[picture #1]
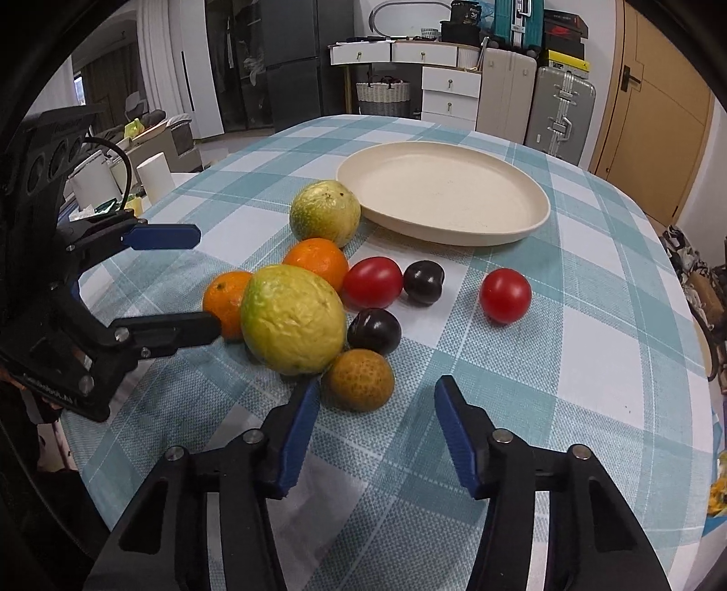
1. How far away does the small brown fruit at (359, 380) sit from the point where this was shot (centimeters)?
about 10.2 centimeters
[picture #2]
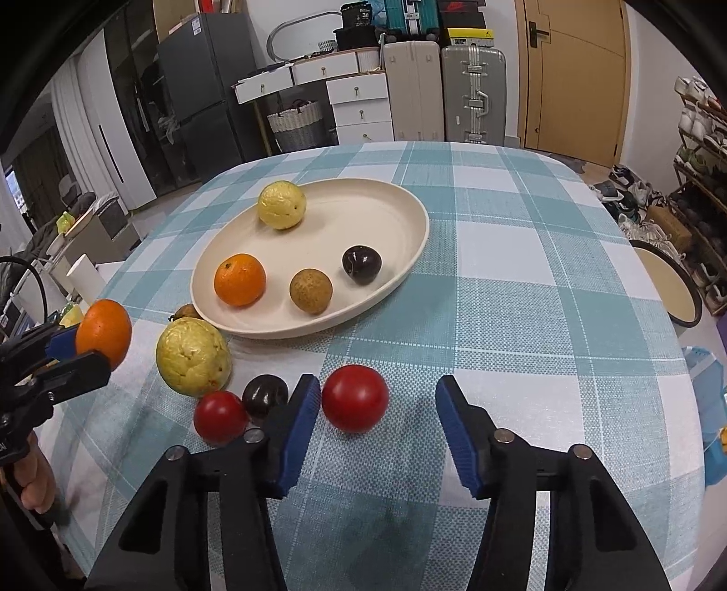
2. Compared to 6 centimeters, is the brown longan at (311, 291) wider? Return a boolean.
false
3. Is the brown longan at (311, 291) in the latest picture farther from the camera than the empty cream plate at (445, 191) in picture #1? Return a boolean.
false
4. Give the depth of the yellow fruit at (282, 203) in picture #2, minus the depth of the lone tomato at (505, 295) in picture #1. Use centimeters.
8.5 centimeters
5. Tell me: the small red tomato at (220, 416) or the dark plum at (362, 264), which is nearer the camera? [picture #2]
the small red tomato
